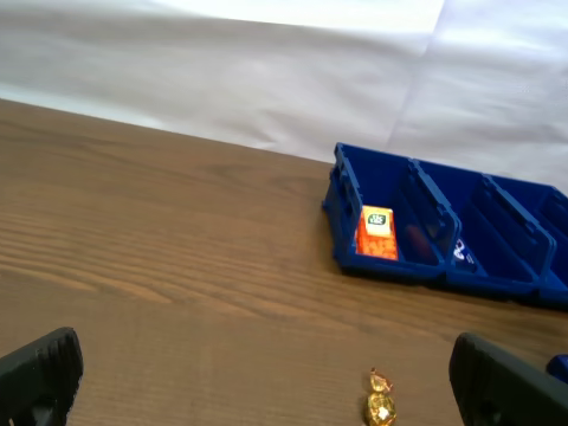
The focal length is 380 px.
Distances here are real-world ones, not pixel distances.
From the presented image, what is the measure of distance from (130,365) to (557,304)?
43.2cm

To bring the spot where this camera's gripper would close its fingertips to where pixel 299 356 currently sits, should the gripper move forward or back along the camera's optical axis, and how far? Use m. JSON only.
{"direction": "forward", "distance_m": 0.204}

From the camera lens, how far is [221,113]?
22.56 inches

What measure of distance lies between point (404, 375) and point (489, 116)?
0.441 metres

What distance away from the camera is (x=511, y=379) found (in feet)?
0.241

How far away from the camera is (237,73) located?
542 millimetres

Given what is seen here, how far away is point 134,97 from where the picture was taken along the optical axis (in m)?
0.560

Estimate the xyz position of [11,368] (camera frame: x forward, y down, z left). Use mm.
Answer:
(73, 31, 55)

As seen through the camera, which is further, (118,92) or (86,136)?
(118,92)

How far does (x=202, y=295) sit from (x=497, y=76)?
50.5 cm

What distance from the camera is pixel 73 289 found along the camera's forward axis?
0.984 ft

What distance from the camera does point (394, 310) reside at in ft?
1.214

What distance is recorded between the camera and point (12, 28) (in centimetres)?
50.8

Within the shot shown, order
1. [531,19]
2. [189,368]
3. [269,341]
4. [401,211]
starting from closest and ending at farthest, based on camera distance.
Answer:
[189,368], [269,341], [401,211], [531,19]

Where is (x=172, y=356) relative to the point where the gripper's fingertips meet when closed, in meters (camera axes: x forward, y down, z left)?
(0.176, 0.068, 0.075)

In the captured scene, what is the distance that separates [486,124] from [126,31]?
0.539 metres

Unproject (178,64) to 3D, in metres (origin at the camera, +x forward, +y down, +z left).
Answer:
(0.535, -0.211, 0.151)

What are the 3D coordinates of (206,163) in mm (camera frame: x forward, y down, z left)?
(538, -69, 110)

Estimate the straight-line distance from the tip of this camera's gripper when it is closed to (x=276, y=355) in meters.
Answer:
0.213

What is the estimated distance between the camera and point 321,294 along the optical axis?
0.366 m

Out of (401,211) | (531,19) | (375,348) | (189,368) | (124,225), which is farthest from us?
(531,19)

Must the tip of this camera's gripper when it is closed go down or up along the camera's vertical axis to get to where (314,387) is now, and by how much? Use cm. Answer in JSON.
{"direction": "down", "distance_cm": 9.1}

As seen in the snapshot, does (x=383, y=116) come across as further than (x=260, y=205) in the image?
Yes

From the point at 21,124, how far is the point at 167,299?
0.386m

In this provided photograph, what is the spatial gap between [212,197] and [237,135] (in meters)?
0.162

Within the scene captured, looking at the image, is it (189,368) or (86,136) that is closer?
(189,368)

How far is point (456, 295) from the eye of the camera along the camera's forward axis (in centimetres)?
41.3
